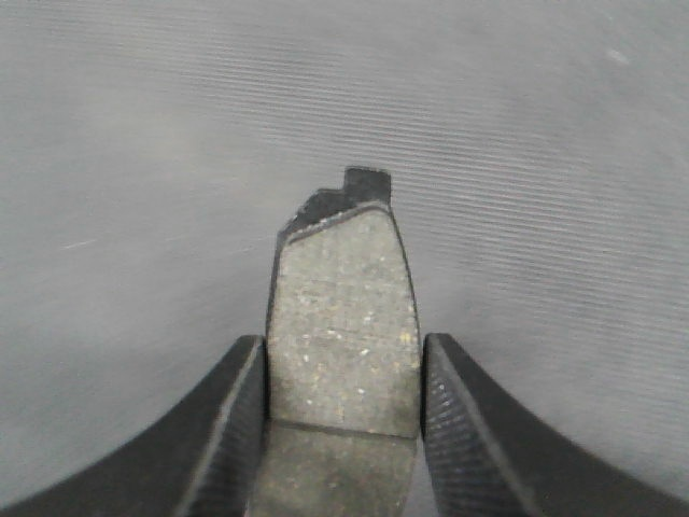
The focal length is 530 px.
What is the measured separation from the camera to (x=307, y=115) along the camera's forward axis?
23.3 centimetres

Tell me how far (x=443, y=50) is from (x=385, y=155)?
0.163ft

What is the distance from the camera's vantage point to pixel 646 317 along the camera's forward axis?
7.77 inches

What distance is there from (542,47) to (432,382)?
0.163 metres

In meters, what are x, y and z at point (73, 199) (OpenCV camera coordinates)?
(-0.128, -0.020, 0.255)

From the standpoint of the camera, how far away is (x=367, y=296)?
0.109 m

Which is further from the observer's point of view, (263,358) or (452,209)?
(452,209)

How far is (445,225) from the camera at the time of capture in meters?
0.216

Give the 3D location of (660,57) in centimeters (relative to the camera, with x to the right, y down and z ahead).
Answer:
(12.1, -7.0, 20.4)

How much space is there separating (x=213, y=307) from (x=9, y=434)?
120 mm

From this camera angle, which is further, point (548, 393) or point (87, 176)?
point (87, 176)

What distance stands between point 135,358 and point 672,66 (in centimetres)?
25.2

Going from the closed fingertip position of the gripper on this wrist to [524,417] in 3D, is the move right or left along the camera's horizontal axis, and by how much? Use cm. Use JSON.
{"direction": "right", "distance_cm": 2.8}

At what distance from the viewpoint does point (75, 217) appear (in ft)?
0.832

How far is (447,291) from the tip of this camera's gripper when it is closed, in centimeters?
10.1

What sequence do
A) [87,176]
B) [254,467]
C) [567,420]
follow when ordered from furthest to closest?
1. [87,176]
2. [567,420]
3. [254,467]

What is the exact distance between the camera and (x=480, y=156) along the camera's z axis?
21.5 cm

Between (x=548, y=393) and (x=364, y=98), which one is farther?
(x=364, y=98)

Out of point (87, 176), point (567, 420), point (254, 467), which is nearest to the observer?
point (254, 467)

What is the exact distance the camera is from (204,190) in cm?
24.1

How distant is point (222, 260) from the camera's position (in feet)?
0.773

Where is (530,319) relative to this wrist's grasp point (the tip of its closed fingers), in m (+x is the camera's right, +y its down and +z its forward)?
(0.071, 0.000, 0.085)

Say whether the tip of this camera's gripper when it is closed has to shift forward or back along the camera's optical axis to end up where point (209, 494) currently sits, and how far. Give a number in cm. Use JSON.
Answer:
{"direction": "back", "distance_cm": 5.0}

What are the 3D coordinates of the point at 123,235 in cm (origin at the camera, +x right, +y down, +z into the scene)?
(-10.2, -0.3, 24.7)

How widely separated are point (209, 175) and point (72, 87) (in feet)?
0.282

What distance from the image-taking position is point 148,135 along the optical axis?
0.249m

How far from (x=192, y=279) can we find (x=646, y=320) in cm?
18.4
